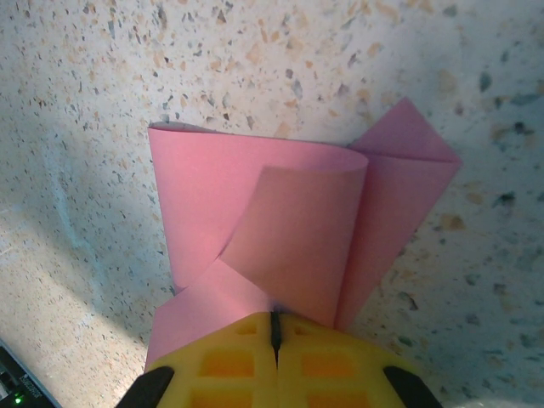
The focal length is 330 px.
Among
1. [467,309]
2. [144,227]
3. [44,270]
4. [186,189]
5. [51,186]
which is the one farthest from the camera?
[44,270]

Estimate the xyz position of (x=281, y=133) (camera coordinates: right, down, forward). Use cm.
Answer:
(0.2, -1.6, 7.1)

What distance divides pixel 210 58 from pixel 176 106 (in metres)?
0.018

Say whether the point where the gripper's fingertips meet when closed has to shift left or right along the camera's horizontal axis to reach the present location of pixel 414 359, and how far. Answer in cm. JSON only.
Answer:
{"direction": "right", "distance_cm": 2.9}

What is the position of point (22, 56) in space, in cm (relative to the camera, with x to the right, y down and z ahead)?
(-9.5, -5.7, 12.5)

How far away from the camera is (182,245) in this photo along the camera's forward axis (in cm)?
10.3

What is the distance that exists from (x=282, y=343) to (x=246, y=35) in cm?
6.5

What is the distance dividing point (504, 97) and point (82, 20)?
0.359 ft

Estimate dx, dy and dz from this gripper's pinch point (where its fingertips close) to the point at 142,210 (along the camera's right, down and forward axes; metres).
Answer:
(-0.046, -0.034, 0.021)

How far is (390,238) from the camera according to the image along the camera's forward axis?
64mm

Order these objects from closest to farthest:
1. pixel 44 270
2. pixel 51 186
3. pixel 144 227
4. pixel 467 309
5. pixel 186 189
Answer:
pixel 467 309 < pixel 186 189 < pixel 144 227 < pixel 51 186 < pixel 44 270

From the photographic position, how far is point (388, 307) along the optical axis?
0.233 ft

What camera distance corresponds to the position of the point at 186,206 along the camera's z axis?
94 millimetres

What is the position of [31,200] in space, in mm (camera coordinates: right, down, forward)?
(-129, -4, 176)

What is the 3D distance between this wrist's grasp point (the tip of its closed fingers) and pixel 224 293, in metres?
0.019

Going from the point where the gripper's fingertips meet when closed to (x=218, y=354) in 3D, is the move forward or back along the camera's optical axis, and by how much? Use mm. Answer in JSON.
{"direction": "back", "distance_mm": 22}

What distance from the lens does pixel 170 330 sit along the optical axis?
0.394 feet

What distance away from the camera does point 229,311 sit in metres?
0.101

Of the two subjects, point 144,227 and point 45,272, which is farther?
point 45,272

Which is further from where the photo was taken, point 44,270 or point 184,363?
point 44,270

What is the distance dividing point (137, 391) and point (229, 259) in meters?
0.041

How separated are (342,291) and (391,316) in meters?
0.012

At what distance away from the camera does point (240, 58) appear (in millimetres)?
70

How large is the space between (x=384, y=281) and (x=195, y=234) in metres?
0.054

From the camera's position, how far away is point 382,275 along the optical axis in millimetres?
69

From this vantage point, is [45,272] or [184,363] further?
[45,272]

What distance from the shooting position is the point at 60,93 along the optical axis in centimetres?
11.8
